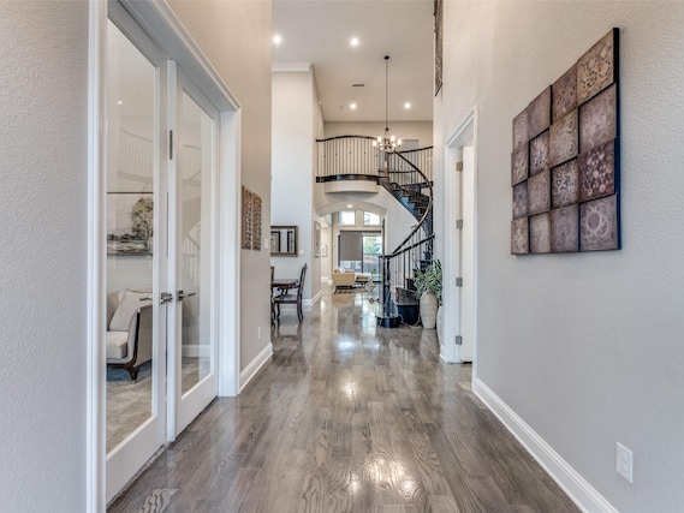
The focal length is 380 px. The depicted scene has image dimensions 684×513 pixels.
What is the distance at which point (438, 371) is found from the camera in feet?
12.2

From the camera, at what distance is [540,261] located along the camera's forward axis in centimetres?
210

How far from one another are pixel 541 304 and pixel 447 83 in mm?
2947

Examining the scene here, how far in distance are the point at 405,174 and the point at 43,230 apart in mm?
10256

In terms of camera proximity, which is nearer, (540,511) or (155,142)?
(540,511)

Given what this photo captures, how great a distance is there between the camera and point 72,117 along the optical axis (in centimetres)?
132

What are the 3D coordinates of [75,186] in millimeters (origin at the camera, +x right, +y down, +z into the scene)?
(-932, -244, 1335)

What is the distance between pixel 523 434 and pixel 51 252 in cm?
250

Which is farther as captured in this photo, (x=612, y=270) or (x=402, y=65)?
(x=402, y=65)

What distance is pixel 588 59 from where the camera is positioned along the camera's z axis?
1654 mm

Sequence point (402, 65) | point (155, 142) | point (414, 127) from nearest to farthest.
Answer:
point (155, 142) < point (402, 65) < point (414, 127)

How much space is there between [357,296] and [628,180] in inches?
378

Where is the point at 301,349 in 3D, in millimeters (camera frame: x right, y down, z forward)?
(-499, 1136, 4665)

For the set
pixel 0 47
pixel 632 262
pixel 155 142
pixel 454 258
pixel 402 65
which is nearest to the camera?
pixel 0 47

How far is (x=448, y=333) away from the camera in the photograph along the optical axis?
4.03m

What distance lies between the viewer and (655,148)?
131cm

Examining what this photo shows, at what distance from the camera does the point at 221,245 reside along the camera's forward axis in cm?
299

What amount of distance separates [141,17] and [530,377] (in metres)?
2.81

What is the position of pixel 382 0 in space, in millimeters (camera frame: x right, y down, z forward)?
(663, -4134, 6123)

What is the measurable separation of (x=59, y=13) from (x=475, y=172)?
9.23ft

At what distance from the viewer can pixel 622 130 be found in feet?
4.81

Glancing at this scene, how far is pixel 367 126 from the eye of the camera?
11.8 metres
